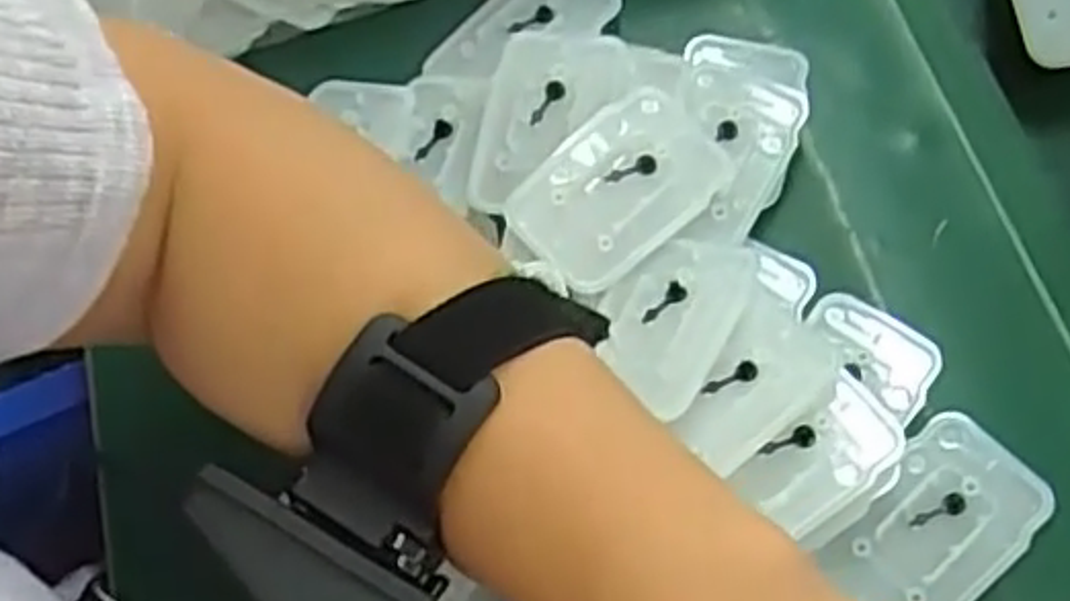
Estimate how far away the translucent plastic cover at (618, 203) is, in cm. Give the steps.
Opposite edges: (538, 259), (698, 122)
True size: about 6.6 cm
Size in the image = sqrt((698 - 538)^2 + (259 - 122)^2) = 211 px
Focal length: about 1190 px
Distance from the camera = focal length * true size / size in the image = 1190 * 6.6 / 211 = 37.2 cm
